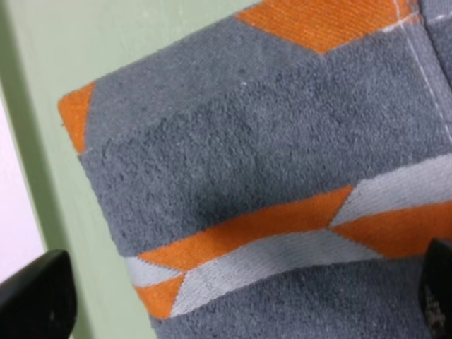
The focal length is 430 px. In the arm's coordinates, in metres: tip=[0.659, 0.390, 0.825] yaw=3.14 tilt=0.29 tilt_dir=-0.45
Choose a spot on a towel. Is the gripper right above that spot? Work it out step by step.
Towel: at (268, 162)
Going straight down, the gripper lands at: (271, 212)
Error right in the picture ≈ -0.002 m
Error up in the picture ≈ 0.021 m
Picture right, in the arm's axes = (cos(yaw), sin(yaw)) = (cos(3.14), sin(3.14)) = (-1.000, 0.002)
Picture up, in the arm's axes = (-sin(yaw), cos(yaw)) = (-0.002, -1.000)
Move = error right · picture right + error up · picture up = -0.002 · (-1.000, 0.002) + 0.021 · (-0.002, -1.000) = (0.002, -0.021) m
Goal = tip + move = (0.659, 0.390) + (0.002, -0.021) = (0.661, 0.369) m
Distance to move = √(0.002² + (-0.021)²) = 0.021 m
Lined up (within 0.02 m)? 0.021 ≥ 0.02, so no
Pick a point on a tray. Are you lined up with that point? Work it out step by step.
Tray: at (39, 140)
Going straight down, the gripper lands at: (271, 212)
Error right in the picture ≈ -0.132 m
Error up in the picture ≈ 0.017 m
Picture right, in the arm's axes = (cos(yaw), sin(yaw)) = (cos(3.14), sin(3.14)) = (-1.000, 0.002)
Picture up, in the arm's axes = (-sin(yaw), cos(yaw)) = (-0.002, -1.000)
Move = error right · picture right + error up · picture up = -0.132 · (-1.000, 0.002) + 0.017 · (-0.002, -1.000) = (0.132, -0.017) m
Goal = tip + move = (0.659, 0.390) + (0.132, -0.017) = (0.791, 0.373) m
Distance to move = √(0.132² + (-0.017)²) = 0.133 m
Lined up (within 0.02 m)? 0.133 ≥ 0.02, so no
